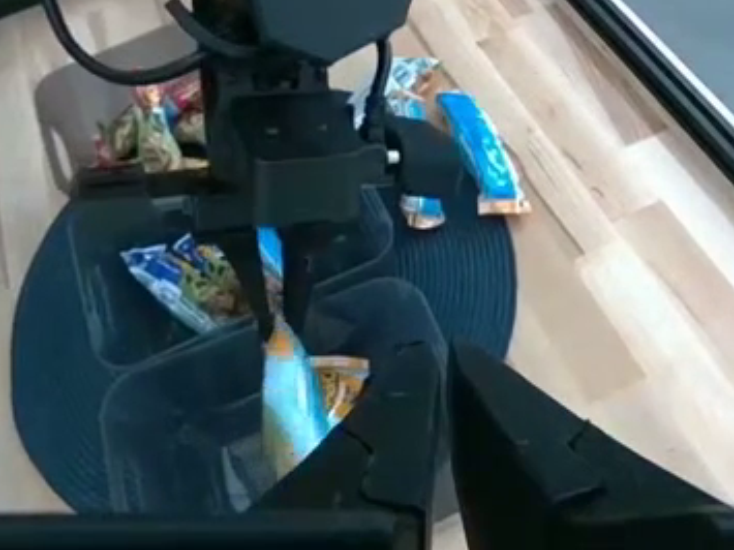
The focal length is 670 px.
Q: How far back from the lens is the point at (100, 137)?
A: Roughly 0.577m.
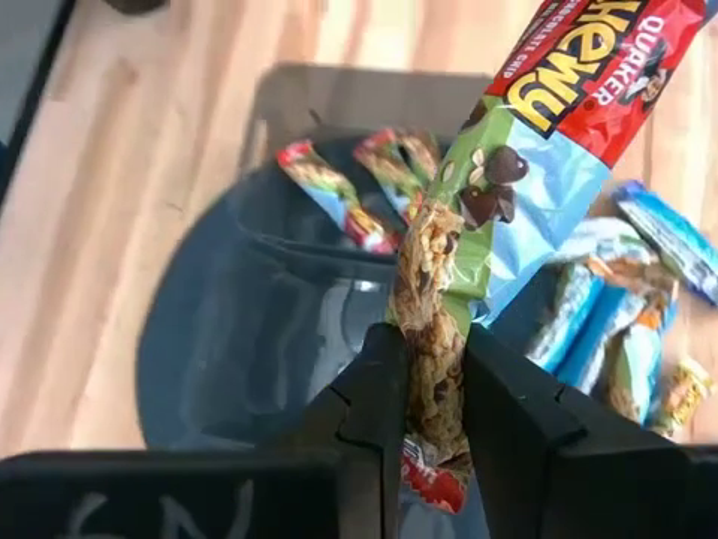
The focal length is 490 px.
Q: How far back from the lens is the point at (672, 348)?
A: Roughly 0.361m.
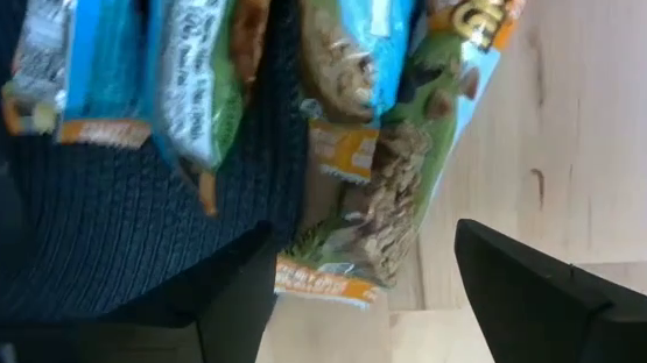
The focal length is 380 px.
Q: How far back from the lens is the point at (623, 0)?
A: Roughly 0.101m.
